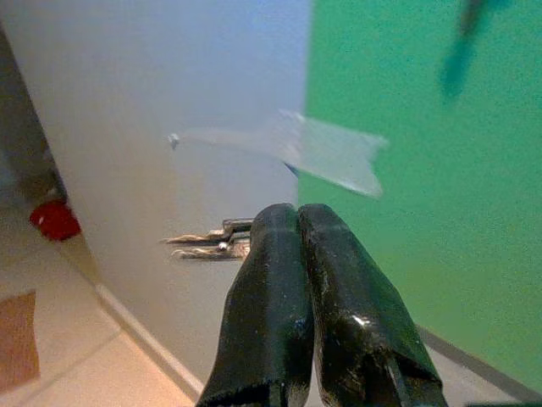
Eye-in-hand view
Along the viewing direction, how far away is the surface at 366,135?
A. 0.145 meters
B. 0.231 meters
B.
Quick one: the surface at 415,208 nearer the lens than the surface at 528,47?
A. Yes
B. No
B.
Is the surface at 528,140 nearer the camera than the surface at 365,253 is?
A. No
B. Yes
A.
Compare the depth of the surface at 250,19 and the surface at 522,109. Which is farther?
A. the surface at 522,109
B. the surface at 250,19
B.
